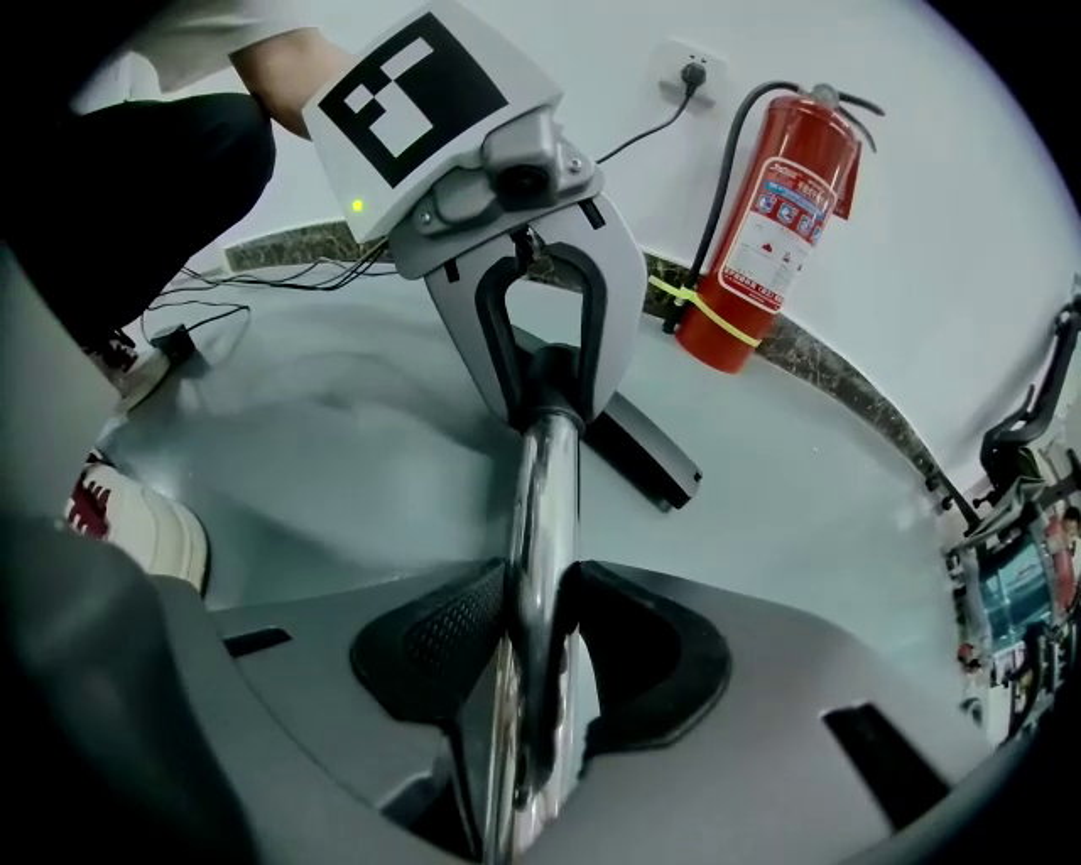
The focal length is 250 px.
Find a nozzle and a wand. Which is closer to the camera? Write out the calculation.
Nozzle: pixel (651, 451), depth ≈ 17.5 cm
Wand: pixel (546, 505), depth ≈ 11.4 cm
Comparison: 11.4 < 17.5
Closer: wand
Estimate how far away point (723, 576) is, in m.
0.158
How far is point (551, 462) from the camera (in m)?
0.123
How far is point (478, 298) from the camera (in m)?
0.116
